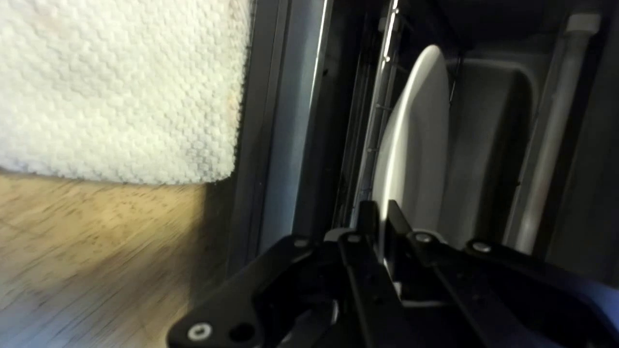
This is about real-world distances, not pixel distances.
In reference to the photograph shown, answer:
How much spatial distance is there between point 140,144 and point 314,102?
0.10m

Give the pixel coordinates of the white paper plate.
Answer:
(428, 130)

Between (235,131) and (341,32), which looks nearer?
(235,131)

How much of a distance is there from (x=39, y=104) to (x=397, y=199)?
16.1cm

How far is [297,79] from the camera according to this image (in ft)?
0.70

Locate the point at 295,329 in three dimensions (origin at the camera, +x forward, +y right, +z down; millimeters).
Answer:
(113, -5, 49)

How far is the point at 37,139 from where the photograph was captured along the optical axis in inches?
4.84

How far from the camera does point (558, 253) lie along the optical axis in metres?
0.17

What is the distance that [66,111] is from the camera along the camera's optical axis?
128mm

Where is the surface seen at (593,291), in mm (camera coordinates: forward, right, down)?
(97, 77, 32)

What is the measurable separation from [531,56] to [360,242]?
11.75 inches

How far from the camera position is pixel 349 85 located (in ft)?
0.97

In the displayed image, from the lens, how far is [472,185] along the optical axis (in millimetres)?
388

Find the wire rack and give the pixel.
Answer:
(370,135)

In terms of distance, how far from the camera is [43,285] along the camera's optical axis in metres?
0.15

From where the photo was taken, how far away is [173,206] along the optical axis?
19.4cm

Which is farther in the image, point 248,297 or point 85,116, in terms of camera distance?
point 85,116

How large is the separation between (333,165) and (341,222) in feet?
0.18

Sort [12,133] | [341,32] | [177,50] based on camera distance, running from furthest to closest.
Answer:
1. [341,32]
2. [177,50]
3. [12,133]
